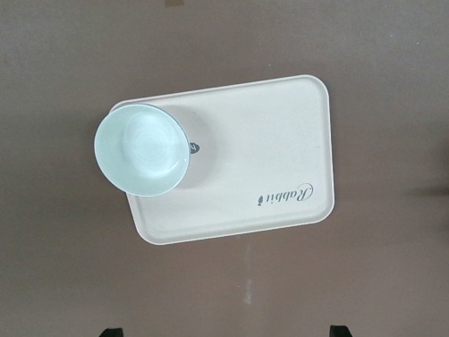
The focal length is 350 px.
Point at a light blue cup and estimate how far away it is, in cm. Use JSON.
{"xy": [141, 144], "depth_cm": 47.6}
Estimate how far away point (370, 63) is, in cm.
46.9
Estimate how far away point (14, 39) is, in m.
0.44
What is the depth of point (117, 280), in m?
0.57
